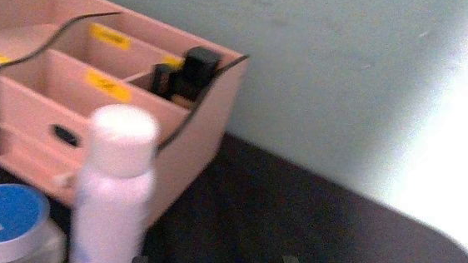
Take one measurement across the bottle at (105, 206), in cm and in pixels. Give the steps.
True span ≈ 4.2 cm
Endpoints: (75, 201), (147, 213)
Span in the image = √((147 − 75)² + (213 − 201)²) = 73 px
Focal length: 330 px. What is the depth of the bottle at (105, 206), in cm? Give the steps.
Distance = focal length × true span / span in the image = 330 × 4.2 / 73 = 19.0 cm
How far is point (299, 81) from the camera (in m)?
0.437
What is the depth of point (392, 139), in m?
0.421
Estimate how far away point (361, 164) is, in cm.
45.1
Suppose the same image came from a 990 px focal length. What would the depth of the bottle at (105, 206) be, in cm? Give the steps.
Distance = focal length × true span / span in the image = 990 × 4.2 / 73 = 57.0 cm
